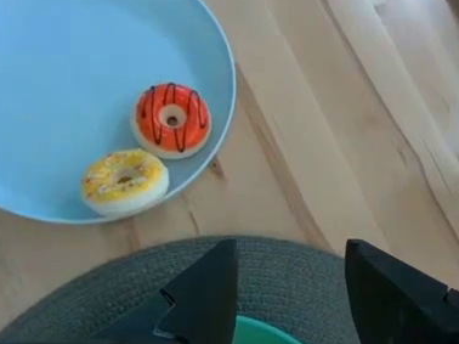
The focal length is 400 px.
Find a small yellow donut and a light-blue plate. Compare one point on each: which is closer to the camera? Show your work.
Small yellow donut: pixel (125, 181), depth: about 21.6 cm
Light-blue plate: pixel (41, 51), depth: about 25.5 cm
Comparison: 21.6 < 25.5
Answer: small yellow donut
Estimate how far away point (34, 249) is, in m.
0.231
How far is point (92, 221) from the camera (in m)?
0.222
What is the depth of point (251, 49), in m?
0.294
